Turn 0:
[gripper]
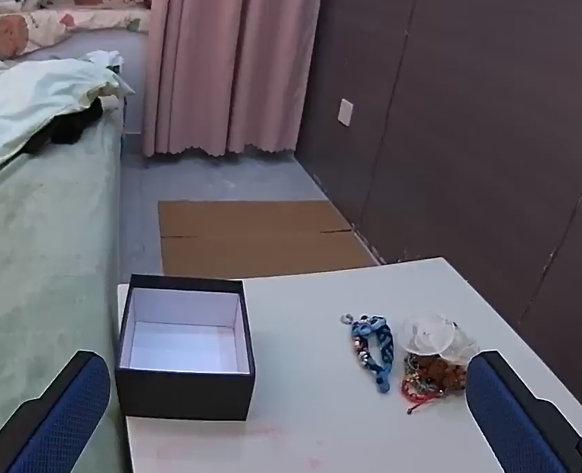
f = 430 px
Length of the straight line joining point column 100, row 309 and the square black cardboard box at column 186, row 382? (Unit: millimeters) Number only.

177

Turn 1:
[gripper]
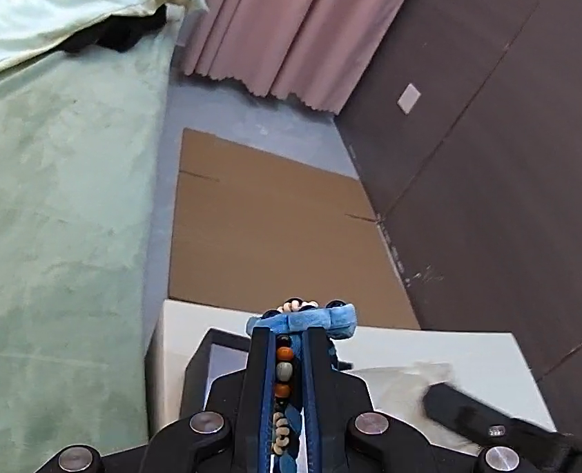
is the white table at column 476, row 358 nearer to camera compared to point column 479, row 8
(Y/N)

Y.

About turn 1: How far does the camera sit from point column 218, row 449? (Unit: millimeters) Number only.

76

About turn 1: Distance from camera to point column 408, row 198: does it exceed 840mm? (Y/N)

Y.

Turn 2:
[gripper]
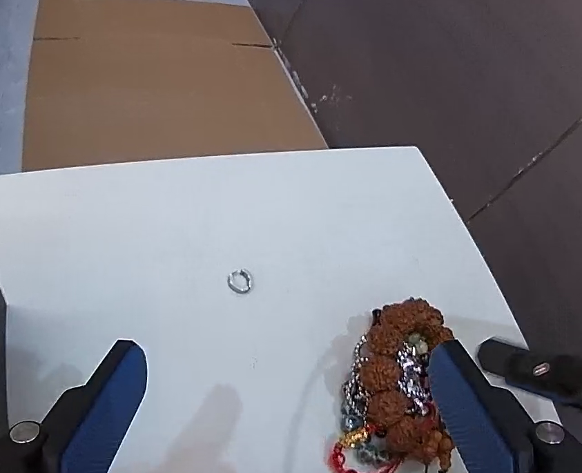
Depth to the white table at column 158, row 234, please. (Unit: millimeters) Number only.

223

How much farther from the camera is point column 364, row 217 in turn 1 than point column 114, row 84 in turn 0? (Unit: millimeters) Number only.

585

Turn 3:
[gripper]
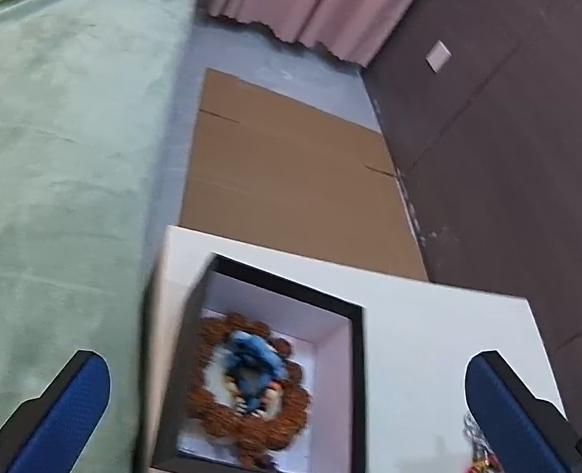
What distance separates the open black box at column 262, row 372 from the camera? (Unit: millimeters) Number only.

240

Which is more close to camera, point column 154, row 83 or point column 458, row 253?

point column 154, row 83

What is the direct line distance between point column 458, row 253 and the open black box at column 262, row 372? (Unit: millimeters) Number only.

949

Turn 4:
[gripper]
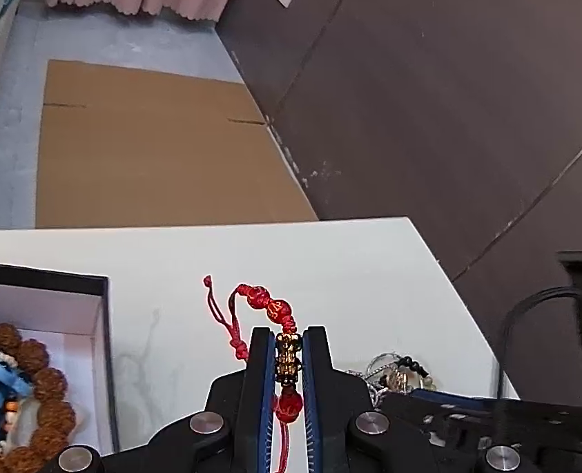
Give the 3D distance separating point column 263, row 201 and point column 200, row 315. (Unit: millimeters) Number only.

814

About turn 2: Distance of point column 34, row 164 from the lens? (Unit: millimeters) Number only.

678

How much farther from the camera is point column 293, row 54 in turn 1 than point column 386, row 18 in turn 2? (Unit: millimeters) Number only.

747

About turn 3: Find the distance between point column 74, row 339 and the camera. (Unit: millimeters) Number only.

227

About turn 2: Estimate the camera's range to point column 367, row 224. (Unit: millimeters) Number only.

291

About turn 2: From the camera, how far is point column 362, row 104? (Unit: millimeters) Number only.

908

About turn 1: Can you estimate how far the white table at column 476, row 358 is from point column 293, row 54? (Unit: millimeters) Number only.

1410

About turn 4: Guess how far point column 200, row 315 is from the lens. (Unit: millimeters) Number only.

263

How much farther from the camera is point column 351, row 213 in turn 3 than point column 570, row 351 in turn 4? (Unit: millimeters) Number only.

587

